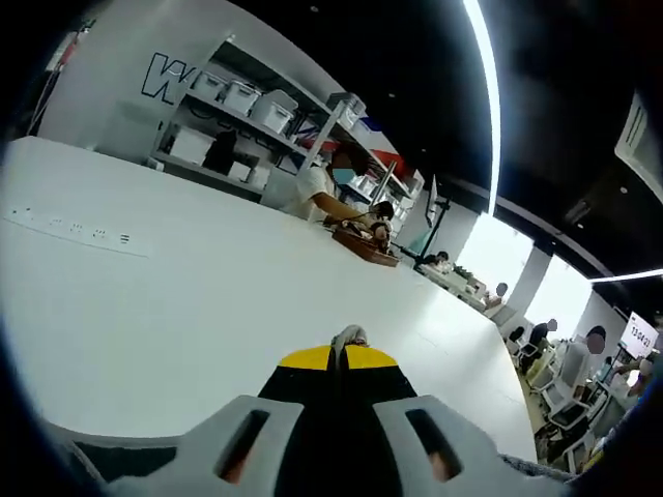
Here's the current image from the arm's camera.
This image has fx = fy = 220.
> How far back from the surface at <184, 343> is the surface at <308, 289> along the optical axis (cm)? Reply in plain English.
Depth-wise, the surface at <308, 289> exceeds the surface at <184, 343> by 24.4 centimeters.
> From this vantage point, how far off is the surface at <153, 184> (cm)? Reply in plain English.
The photo places the surface at <153, 184> at a depth of 42.6 centimeters.
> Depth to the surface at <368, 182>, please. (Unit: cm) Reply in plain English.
From the viewpoint of this photo, the surface at <368, 182> is 313.6 centimeters away.
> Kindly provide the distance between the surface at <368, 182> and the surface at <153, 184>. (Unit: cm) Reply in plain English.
Going straight from the surface at <368, 182> to the surface at <153, 184> covers 299.6 centimeters.
